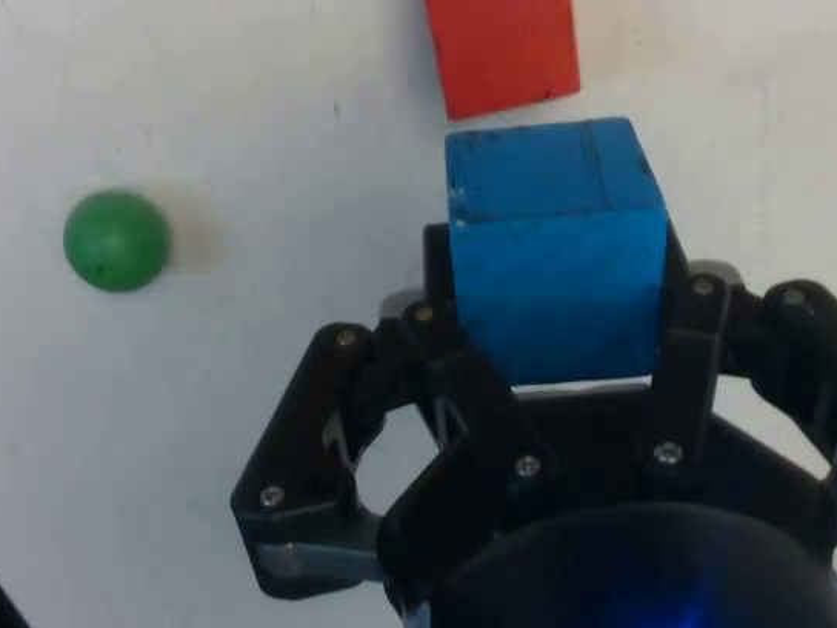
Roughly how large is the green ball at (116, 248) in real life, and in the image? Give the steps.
Real size ≈ 4.3 cm
Endpoints: (116, 190), (116, 291)
Size in the image = 291 − 190 = 101 px
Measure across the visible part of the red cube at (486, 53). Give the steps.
Real size ≈ 4.9 cm
Endpoints: (437, 60), (576, 42)
Size in the image = √((576 − 437)² + (60 − 42)²) = 140 px
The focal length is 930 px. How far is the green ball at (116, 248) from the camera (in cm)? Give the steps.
Depth = focal length × real size ÷ size in the image = 930 × 4.3 ÷ 101 = 39.6 cm
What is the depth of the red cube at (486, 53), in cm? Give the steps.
Depth = focal length × real size ÷ size in the image = 930 × 4.9 ÷ 140 = 32.5 cm
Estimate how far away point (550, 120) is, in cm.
39.3
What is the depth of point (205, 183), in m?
0.418
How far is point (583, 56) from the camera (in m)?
0.379
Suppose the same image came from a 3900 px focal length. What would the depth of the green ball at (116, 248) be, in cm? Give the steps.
Depth = focal length × real size ÷ size in the image = 3900 × 4.3 ÷ 101 = 166.0 cm
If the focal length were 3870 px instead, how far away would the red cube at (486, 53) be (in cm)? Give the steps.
Depth = focal length × real size ÷ size in the image = 3870 × 4.9 ÷ 140 = 135.4 cm
